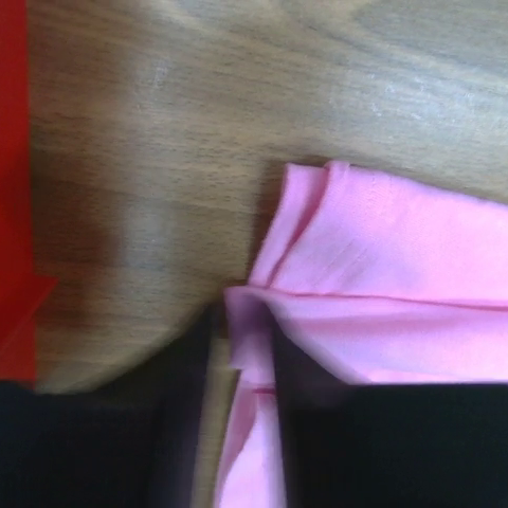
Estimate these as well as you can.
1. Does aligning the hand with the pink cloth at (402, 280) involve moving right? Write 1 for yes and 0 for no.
1
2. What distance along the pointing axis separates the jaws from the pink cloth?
8 mm
